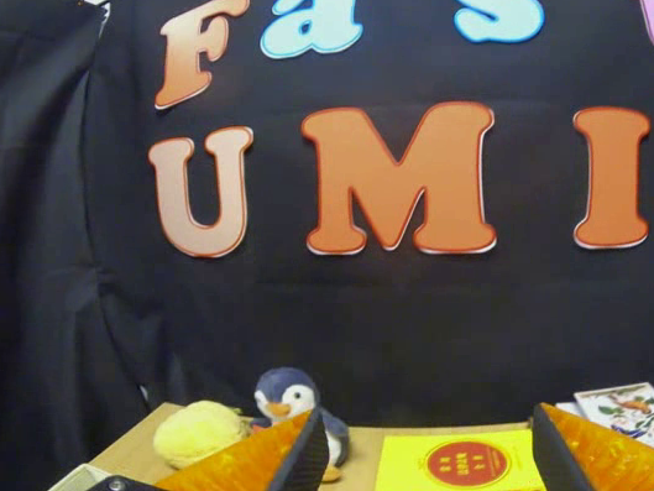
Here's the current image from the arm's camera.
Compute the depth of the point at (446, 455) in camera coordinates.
Around 52.2 centimetres
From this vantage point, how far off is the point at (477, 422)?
Around 72.8 centimetres
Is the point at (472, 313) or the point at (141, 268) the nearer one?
The point at (472, 313)
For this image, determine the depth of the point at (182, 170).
Around 90.3 centimetres
